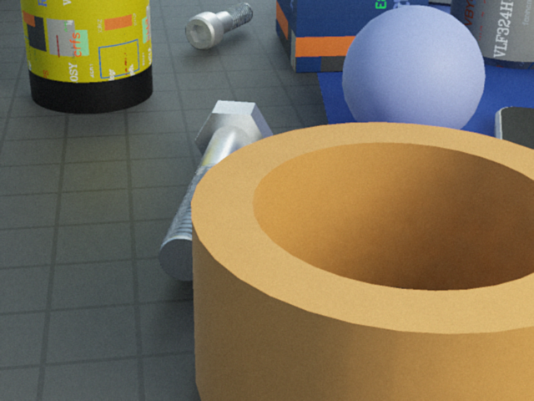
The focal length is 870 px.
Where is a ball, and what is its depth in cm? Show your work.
Pixel: (414, 69)
Edges: (344, 60), (484, 71)
Apparent span = √((484 − 344)² + (71 − 60)²) = 140 px
Physical span ≈ 5.4 cm
Depth = focal length × physical span ÷ apparent span = 870 × 5.4 ÷ 140 = 33.6 cm
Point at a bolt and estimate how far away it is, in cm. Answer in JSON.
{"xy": [214, 26], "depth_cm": 46.6}
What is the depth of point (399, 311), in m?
0.173
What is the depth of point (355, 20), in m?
0.433
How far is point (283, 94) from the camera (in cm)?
41.6
